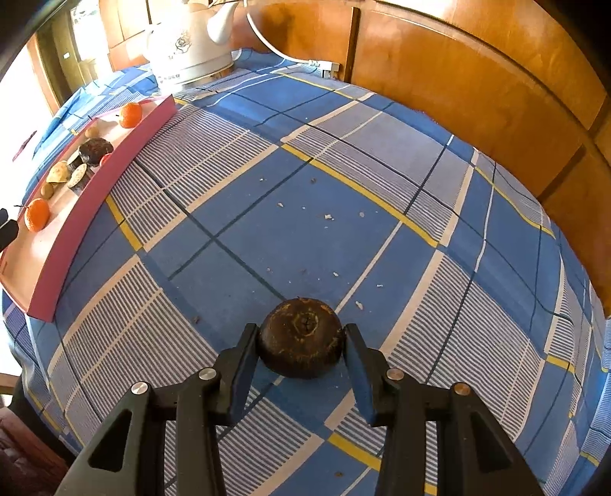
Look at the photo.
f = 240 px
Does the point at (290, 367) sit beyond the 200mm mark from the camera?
Nope
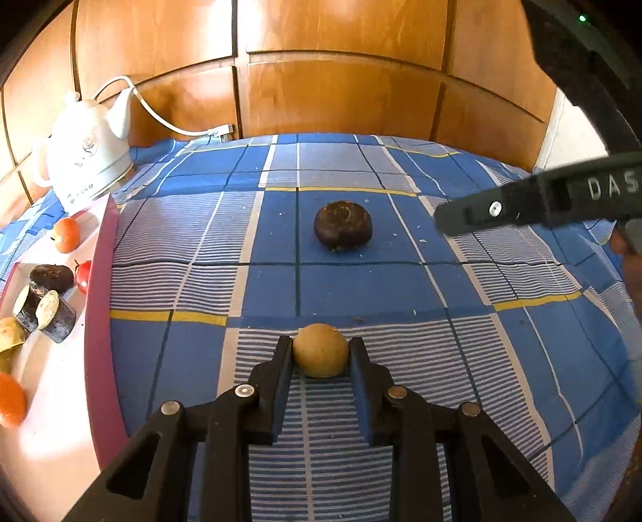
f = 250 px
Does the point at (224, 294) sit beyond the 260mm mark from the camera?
Nope
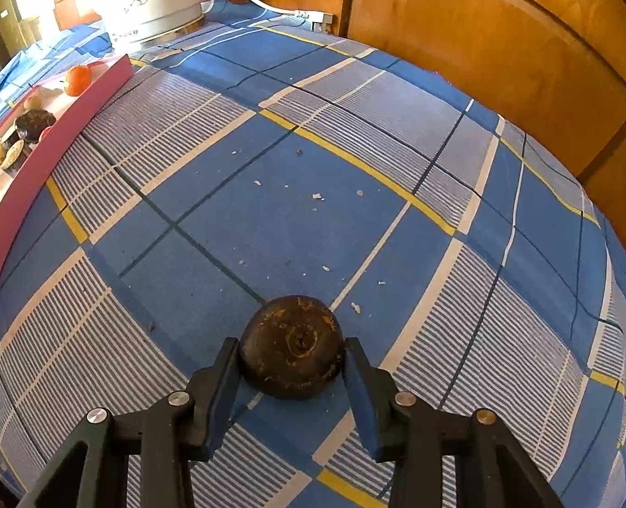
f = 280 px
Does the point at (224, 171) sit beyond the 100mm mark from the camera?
Yep
